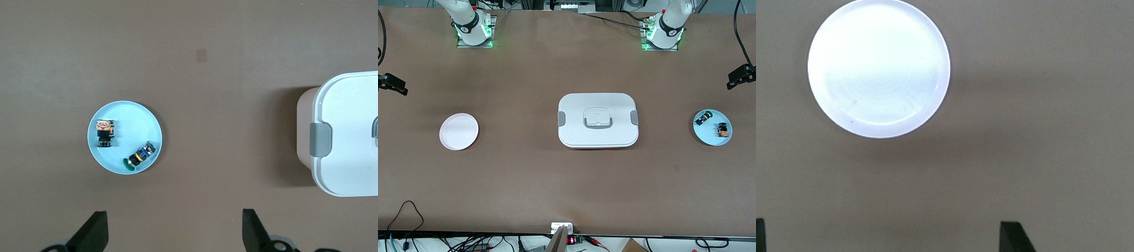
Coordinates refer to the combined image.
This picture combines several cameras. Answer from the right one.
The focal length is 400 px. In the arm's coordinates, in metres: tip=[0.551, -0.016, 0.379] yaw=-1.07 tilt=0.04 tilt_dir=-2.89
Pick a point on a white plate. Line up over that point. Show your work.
White plate: at (880, 68)
Going straight down, the gripper lands at: (904, 87)
Error right in the image ≈ -0.030 m
Error up in the image ≈ 0.026 m
Image right, in the arm's axes = (cos(yaw), sin(yaw)) = (cos(-1.07), sin(-1.07)) = (0.480, -0.877)
Image up, in the arm's axes = (-sin(yaw), cos(yaw)) = (0.877, 0.480)
Move = error right * image right + error up * image up = -0.030 * (0.480, -0.877) + 0.026 * (0.877, 0.480) = (0.008, 0.039) m
New position = tip + move = (0.551, -0.016) + (0.008, 0.039) = (0.559, 0.023) m
Length of the move = sqrt(0.008^2 + 0.039^2) = 0.040 m
Lined up before moving (within 0.02 m)? 0.040 >= 0.02, so no
